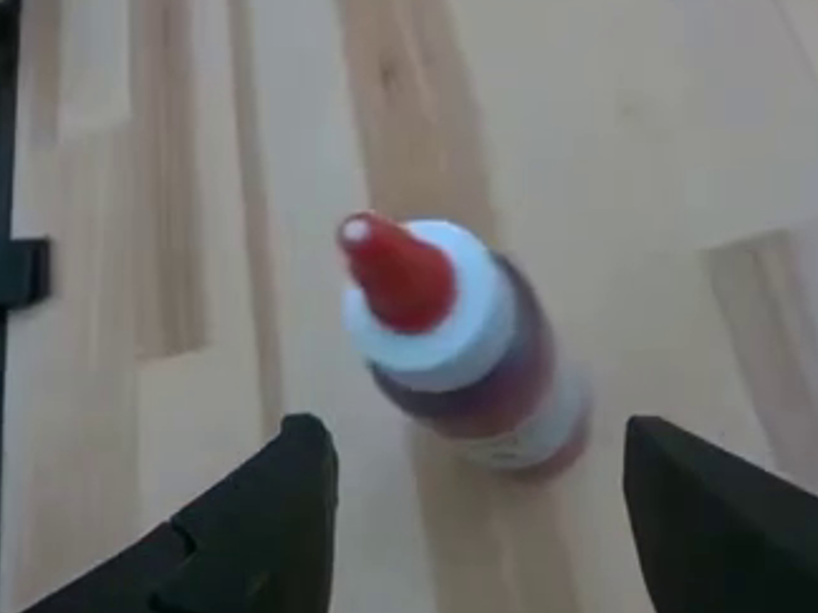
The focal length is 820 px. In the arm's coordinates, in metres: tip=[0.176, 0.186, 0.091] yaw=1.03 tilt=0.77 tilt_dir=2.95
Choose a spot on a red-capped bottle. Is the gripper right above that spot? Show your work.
Red-capped bottle: pixel (458, 346)
Spot straight below the gripper: (581, 519)
Offset right in the picture ≈ -0.009 m
Offset up in the picture ≈ 0.021 m
Picture right, in the arm's axes = (cos(yaw), sin(yaw)) = (cos(1.03), sin(1.03)) = (0.515, 0.857)
Picture up, in the arm's axes = (-sin(yaw), cos(yaw)) = (-0.857, 0.515)
Move = offset right × picture right + offset up × picture up = -0.009 × (0.515, 0.857) + 0.021 × (-0.857, 0.515) = (-0.023, 0.003) m
Target = tip + move = (0.176, 0.186) + (-0.023, 0.003) = (0.153, 0.189) m
Distance to move = √((-0.023)² + 0.003²) = 0.023 m
Lined up (within 0.02 m)? 0.023 ≥ 0.02, so no
